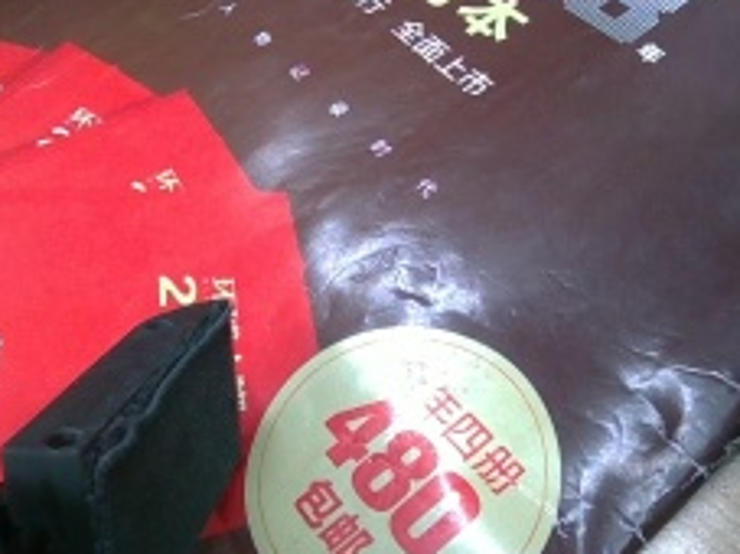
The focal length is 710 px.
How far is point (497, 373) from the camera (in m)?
0.102
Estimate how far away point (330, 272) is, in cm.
11.2
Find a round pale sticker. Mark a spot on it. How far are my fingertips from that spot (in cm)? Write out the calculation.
Where the fingertips would meet: at (500, 350), depth ≈ 11.2 cm
Round pale sticker: at (405, 464), depth ≈ 9.6 cm
Forward = object depth - fingertip depth = 9.6 - 11.2 = -1.6 cm
Right of the fingertips ≈ -1.4 cm
Down from the fingertips ≈ 1.4 cm
Distance = sqrt(forward^2 + right^2 + down^2) = sqrt((-1.6)^2 + (-1.4)^2 + 1.4^2) = 2.5 cm
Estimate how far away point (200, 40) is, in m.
0.141
